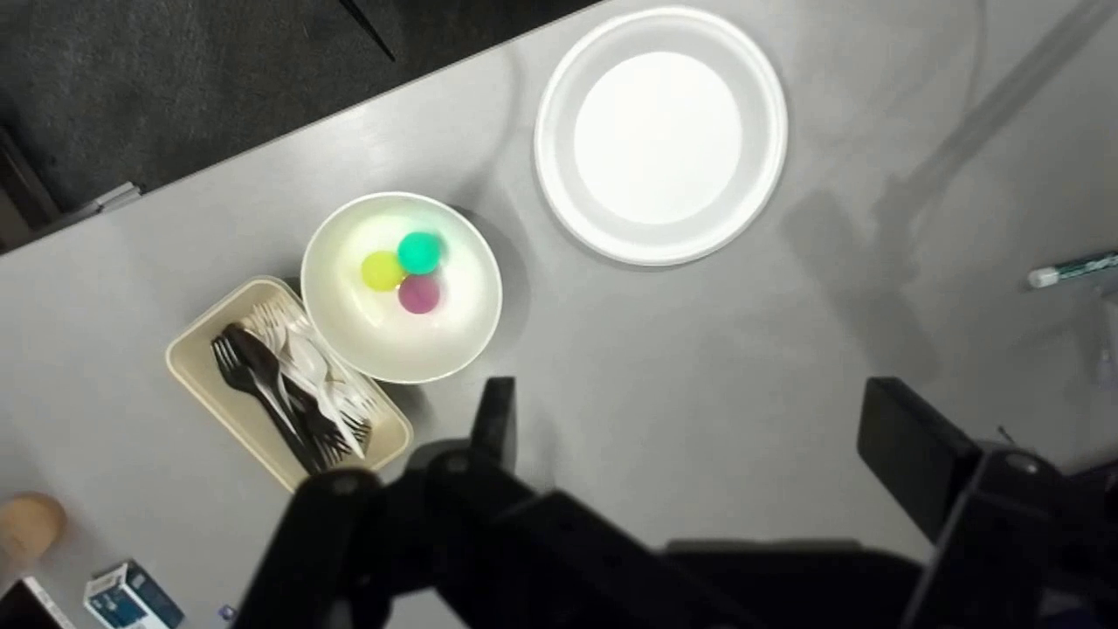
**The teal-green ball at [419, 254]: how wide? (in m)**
Probably around 0.040m.

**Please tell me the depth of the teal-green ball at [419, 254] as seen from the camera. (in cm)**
It's roughly 58.5cm from the lens.

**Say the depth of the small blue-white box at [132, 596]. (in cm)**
Close to 71.5cm.

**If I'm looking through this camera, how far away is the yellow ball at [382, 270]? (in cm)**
59.5cm, roughly.

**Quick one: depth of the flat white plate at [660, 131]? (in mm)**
Its depth is about 583mm.

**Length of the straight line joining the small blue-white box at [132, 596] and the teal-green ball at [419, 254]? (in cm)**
Roughly 52.4cm.

